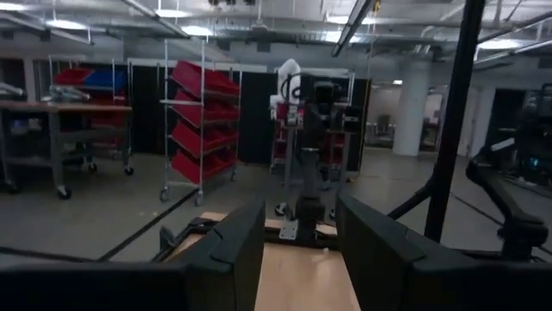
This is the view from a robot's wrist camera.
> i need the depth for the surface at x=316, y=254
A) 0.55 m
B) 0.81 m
B
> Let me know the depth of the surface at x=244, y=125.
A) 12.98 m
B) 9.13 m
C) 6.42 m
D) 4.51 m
D
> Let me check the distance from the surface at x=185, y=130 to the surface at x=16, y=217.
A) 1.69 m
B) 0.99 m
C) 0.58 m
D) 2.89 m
A
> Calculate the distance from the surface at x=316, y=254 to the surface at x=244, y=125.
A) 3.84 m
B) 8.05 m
A
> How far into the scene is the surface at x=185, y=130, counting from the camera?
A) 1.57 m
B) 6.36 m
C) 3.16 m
C
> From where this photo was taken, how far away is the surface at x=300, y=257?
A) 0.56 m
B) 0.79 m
B
